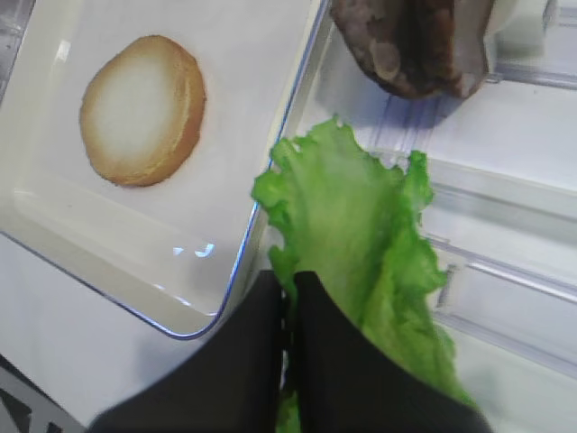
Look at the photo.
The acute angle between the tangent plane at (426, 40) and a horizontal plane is 71 degrees.
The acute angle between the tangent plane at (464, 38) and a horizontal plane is 87 degrees.
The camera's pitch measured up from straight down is 29 degrees.
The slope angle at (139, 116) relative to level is 1 degree.
